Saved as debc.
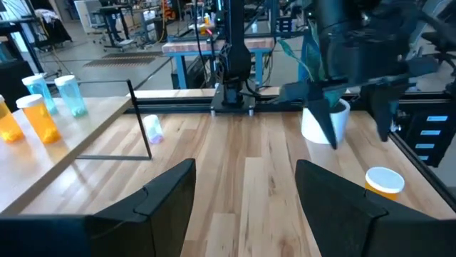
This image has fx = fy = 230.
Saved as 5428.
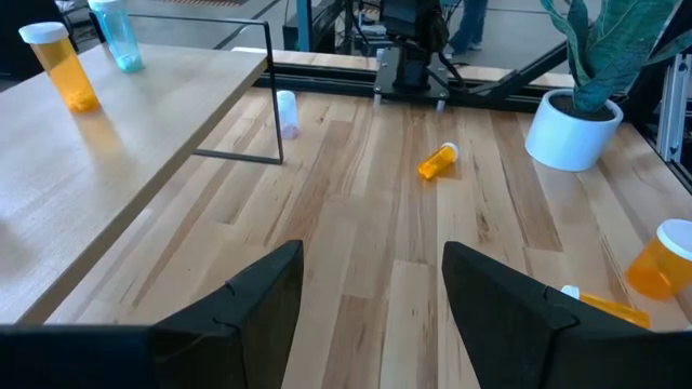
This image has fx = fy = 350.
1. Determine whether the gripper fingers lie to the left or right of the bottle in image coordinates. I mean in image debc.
Right
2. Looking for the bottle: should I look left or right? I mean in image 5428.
Left
